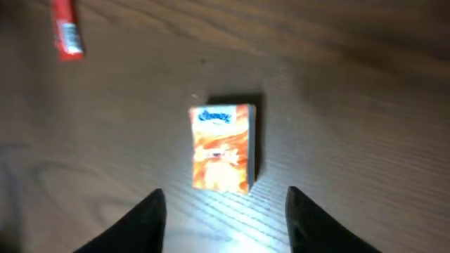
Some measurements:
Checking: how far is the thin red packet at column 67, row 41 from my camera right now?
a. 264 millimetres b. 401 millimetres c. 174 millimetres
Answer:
a. 264 millimetres
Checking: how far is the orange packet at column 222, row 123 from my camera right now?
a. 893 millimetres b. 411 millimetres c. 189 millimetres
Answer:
c. 189 millimetres
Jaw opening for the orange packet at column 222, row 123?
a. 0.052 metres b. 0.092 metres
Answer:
a. 0.052 metres
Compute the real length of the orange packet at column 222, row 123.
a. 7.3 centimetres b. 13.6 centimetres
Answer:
a. 7.3 centimetres
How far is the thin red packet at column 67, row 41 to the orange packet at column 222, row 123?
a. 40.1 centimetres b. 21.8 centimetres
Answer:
b. 21.8 centimetres
